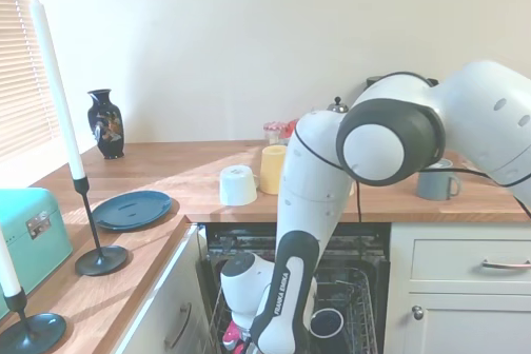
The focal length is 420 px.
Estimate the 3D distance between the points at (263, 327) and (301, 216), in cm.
20.7
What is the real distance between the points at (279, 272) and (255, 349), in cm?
25.6
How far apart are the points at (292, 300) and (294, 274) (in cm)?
5.0
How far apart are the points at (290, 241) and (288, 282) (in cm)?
7.0
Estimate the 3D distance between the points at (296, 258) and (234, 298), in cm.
19.9
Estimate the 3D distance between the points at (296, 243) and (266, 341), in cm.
19.4
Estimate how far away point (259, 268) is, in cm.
77.9
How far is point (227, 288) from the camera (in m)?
0.78
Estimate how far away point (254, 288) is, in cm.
78.1
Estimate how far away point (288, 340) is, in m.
0.69
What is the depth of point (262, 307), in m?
0.74
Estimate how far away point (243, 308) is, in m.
0.79
